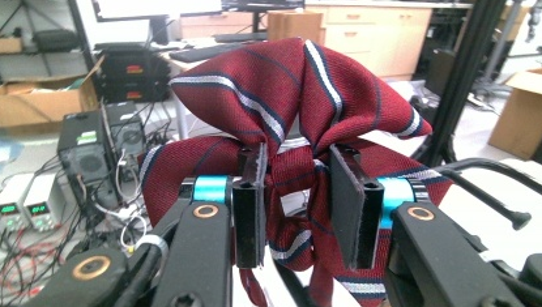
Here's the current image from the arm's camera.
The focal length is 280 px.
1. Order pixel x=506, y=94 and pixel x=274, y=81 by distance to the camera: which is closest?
Going with pixel x=274, y=81.
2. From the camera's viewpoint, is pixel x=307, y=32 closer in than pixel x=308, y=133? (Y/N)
N
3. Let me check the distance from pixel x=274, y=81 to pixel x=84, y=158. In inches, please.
It comes to 51.8 inches.
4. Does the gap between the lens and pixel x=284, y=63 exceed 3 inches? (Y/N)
Y
